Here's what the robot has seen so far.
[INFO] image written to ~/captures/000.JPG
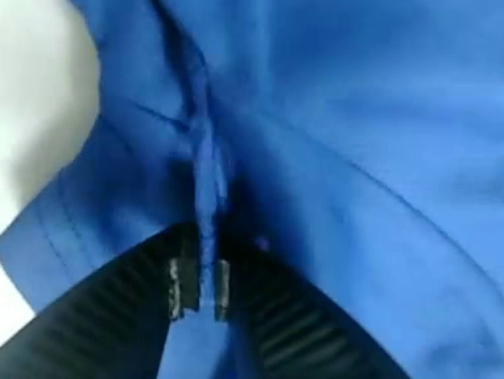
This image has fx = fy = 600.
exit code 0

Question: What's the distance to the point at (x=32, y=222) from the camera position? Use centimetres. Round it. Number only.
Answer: 13

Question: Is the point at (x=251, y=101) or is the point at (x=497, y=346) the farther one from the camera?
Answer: point at (x=497, y=346)

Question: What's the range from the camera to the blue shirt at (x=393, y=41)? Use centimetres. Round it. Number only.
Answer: 11

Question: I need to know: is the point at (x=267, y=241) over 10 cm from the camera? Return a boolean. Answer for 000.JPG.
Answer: True

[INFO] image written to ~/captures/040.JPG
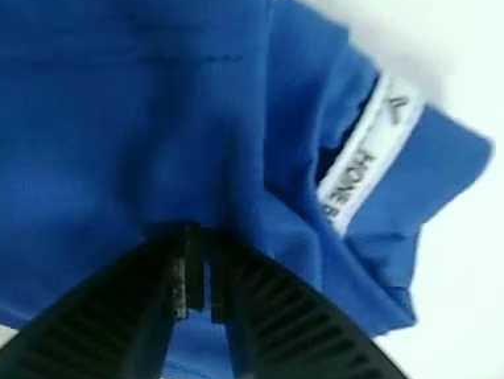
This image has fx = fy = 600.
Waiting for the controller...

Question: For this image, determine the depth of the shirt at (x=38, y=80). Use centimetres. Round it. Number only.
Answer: 12

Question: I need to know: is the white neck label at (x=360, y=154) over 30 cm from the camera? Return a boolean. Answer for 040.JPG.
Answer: False

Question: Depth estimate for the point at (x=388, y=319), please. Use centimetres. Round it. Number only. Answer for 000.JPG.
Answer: 15

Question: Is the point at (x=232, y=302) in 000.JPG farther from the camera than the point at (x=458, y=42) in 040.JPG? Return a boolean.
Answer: False

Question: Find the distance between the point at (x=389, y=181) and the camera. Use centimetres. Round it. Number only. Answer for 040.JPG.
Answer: 13

